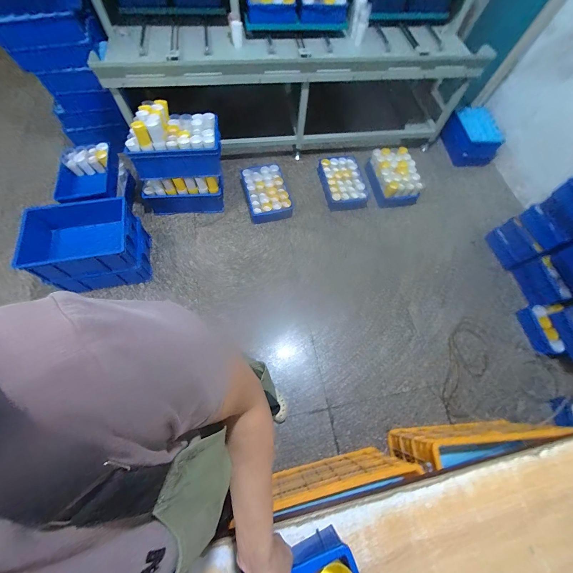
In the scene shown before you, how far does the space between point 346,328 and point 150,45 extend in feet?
6.412

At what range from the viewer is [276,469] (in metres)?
1.115

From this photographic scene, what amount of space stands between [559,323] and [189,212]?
83.20 inches

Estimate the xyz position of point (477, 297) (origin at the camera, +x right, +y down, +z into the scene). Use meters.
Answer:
(1.115, 0.062, 1.491)

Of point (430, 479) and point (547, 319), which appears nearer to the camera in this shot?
point (430, 479)

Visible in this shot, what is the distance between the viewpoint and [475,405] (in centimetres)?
123.8

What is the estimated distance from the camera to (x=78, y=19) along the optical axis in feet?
3.902

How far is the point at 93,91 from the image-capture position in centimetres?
140.6

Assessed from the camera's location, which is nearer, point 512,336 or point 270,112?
point 512,336

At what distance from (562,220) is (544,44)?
1.041 m

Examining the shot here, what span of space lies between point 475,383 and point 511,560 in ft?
3.193

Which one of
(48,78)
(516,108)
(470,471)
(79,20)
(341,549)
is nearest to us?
(341,549)

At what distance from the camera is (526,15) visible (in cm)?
142.6

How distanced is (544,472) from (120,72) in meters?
2.068

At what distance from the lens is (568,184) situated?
1168 mm

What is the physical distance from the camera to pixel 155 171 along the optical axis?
1.358 metres

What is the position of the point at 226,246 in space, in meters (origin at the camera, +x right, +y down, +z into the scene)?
(-0.375, -0.251, 1.583)

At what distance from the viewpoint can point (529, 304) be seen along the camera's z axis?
139.4 cm

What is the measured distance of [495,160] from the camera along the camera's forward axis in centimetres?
176.6

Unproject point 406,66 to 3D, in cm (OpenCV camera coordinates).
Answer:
(65.6, -120.5, 139.4)

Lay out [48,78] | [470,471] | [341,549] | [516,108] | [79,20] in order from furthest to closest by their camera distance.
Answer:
[516,108]
[48,78]
[79,20]
[470,471]
[341,549]

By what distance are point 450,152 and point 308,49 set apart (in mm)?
1179
